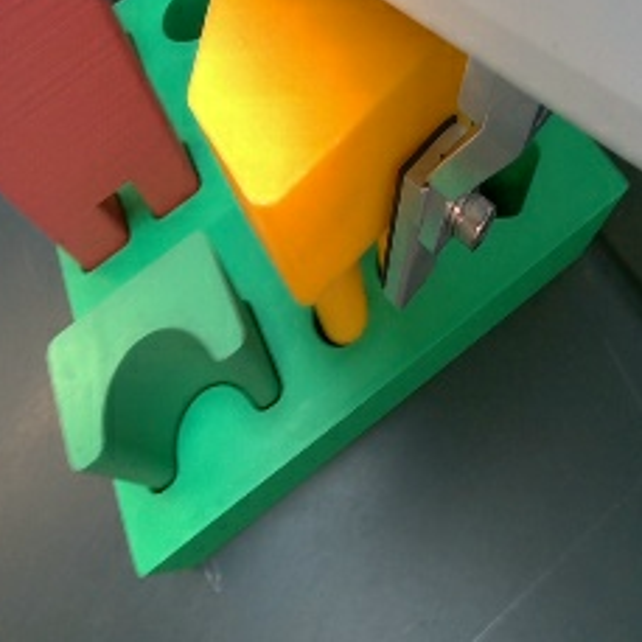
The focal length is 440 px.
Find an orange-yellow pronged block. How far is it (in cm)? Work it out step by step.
Position in the image: (312, 93)
Opposite edges: (191, 88), (396, 172)
Apparent size = √((396 − 191)² + (172 − 88)²) = 222 px
Real size ≈ 5.7 cm
Distance from the camera = focal length × real size ÷ apparent size = 440 × 5.7 ÷ 222 = 11.3 cm
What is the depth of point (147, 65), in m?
0.24
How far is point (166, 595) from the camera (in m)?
0.21
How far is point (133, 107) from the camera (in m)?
0.17
